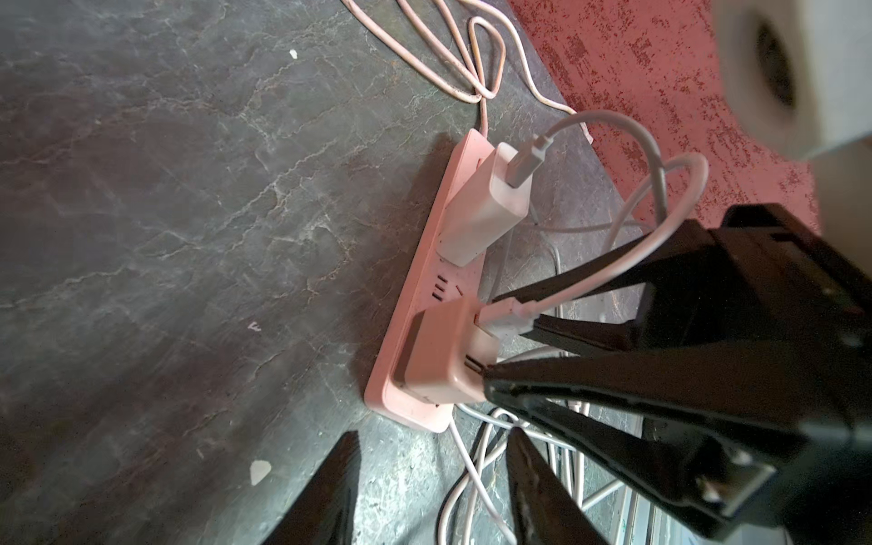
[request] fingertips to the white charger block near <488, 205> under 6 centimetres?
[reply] no
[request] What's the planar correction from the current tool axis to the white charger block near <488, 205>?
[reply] 2.8 centimetres to the right / 4.5 centimetres up
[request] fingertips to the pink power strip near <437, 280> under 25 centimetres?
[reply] yes
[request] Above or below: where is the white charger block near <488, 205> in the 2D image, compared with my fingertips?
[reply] above
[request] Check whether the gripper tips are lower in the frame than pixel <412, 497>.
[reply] no
